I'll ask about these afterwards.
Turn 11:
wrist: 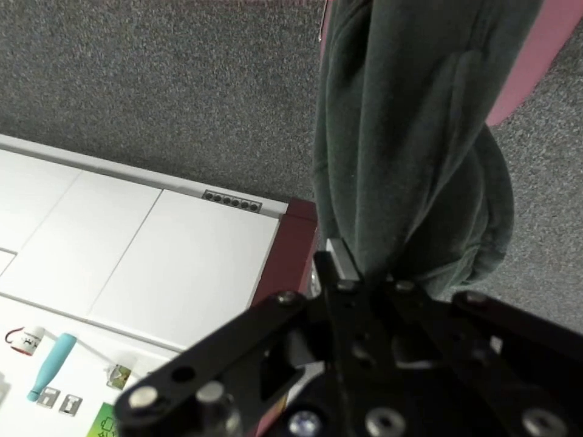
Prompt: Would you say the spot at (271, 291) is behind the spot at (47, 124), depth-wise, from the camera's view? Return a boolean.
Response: false

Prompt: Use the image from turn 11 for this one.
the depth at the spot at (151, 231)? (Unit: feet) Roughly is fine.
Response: Somewhere near 7 feet.

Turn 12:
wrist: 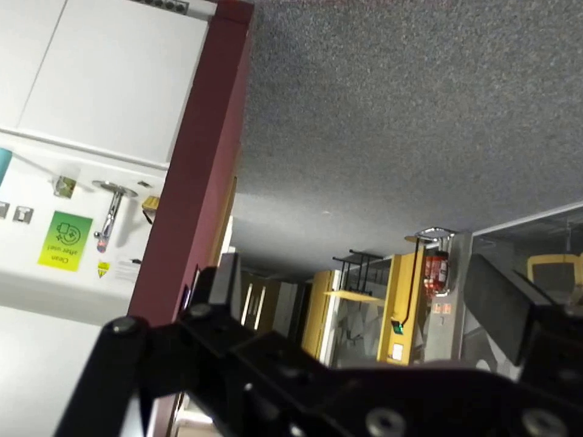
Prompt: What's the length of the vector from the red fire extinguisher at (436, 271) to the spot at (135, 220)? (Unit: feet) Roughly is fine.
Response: ~13 feet

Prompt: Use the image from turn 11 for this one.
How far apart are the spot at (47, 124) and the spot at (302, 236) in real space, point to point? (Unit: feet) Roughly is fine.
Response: ~5 feet

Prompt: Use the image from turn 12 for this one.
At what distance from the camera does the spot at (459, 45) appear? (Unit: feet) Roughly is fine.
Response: The spot at (459, 45) sits about 6 feet away.

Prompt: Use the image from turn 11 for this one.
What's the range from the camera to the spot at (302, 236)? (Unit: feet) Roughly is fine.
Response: The depth is 7 feet.

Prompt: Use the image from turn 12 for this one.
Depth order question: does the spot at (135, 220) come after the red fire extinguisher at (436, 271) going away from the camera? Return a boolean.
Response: false

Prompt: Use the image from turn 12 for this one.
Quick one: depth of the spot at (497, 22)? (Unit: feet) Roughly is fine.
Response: Its depth is about 6 feet.

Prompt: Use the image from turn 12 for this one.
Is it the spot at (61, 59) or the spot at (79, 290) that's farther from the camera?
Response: The spot at (79, 290) is the more distant one.

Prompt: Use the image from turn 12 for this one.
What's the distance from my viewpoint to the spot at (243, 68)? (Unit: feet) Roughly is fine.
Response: It's roughly 7 feet from the lens.

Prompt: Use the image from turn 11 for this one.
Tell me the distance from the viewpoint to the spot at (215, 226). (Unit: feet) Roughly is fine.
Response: Approximately 7 feet.

